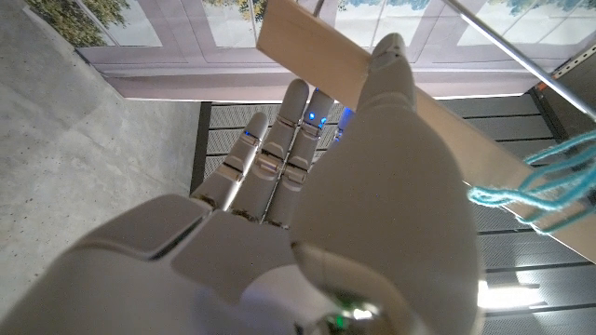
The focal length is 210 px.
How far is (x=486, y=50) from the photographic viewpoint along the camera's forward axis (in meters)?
0.645

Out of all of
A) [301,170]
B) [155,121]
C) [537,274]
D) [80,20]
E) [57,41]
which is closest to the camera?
[301,170]

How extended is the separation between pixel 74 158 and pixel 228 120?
93.5cm

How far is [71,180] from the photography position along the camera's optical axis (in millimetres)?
625

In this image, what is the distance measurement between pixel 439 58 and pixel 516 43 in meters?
0.223

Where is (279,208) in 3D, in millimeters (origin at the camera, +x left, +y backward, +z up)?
(12, -113, -17)

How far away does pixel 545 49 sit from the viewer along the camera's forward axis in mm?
655

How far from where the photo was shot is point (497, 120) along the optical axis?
5.020 ft

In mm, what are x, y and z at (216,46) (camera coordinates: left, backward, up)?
(244, -592, 338)

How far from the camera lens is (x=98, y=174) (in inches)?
28.09

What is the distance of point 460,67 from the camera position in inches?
27.19

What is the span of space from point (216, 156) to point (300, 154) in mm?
1412

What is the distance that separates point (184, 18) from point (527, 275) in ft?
6.498

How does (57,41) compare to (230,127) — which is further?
(230,127)

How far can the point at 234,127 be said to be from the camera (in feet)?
4.873

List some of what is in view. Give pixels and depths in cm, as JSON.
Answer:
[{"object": "rod", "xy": [312, 48], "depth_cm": 12.1}]

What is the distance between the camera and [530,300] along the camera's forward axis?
1.177 m

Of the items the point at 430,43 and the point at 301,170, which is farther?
the point at 430,43
